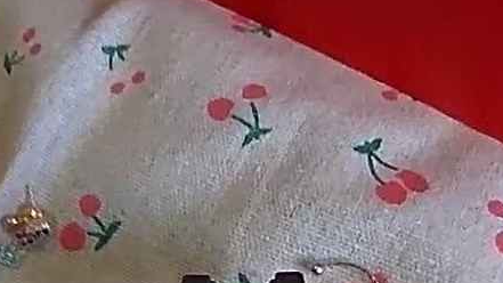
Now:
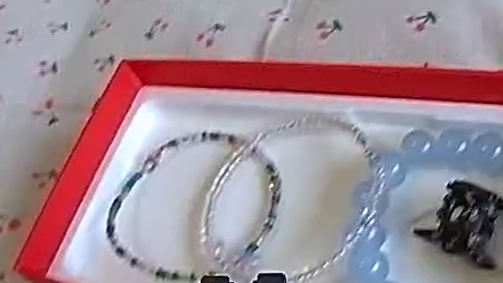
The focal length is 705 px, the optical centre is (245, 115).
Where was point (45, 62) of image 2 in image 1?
out of view
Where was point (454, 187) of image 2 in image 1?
out of view
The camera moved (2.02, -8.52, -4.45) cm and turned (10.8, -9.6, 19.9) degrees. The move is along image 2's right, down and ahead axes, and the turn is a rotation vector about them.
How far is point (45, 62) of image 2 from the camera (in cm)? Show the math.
In image 1: out of view, so can't triangulate
Estimated depth: about 36.1 cm
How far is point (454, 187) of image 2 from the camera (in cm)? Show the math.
In image 1: out of view, so can't triangulate
Estimated depth: about 18.4 cm
